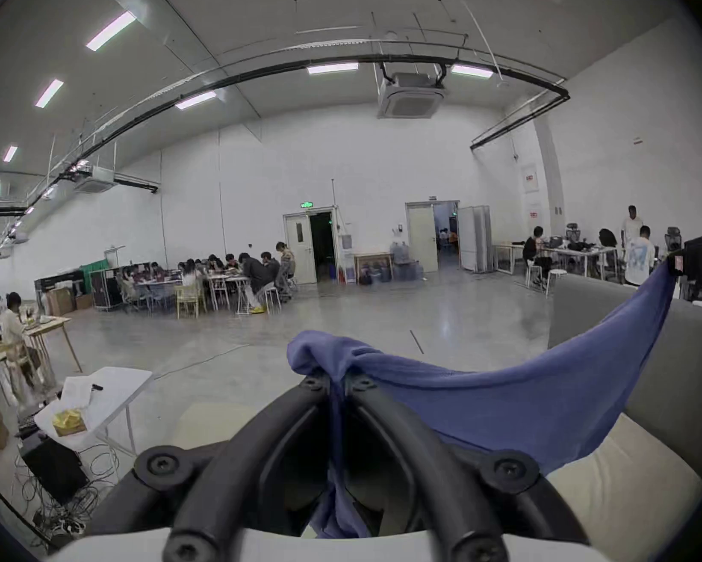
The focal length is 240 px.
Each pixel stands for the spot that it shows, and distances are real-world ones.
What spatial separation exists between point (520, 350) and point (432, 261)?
5233 millimetres

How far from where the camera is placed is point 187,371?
2.23 metres

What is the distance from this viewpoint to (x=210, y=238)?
6650mm

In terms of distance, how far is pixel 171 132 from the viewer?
516.6 cm

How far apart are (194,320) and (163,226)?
4.76m

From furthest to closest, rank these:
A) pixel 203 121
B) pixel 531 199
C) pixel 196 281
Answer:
pixel 531 199, pixel 203 121, pixel 196 281

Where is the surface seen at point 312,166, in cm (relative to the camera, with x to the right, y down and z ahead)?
(-110.1, -330.7, 645.1)

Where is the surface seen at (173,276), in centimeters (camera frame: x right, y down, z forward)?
(-435.3, -4.0, 494.7)

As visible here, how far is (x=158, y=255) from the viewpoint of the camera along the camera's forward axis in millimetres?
6606

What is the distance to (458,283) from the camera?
5.43 metres

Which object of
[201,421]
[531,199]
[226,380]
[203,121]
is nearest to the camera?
[201,421]

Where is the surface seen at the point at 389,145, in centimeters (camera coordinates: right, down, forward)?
(119.4, -401.1, 642.5)

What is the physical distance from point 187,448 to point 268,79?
6.73m

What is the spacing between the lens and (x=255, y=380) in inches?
84.23

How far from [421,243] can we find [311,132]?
15.444ft

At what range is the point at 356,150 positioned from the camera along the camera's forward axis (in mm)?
6418

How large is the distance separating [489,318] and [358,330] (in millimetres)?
1911

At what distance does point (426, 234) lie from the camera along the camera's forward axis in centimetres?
697.6

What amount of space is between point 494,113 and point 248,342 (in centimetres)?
986.2

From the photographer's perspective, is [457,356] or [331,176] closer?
[457,356]

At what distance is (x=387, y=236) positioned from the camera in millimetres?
6924

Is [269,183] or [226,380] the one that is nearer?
[226,380]
